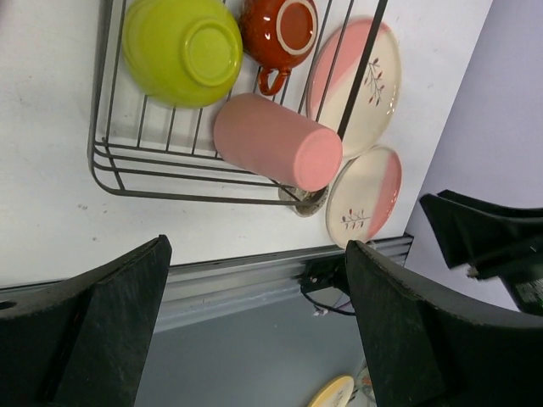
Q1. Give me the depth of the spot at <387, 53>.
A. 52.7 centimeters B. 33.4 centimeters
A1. A

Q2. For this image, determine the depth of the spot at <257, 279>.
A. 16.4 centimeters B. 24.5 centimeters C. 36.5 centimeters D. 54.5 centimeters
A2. D

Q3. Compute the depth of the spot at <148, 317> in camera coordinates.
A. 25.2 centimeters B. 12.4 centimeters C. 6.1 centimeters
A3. B

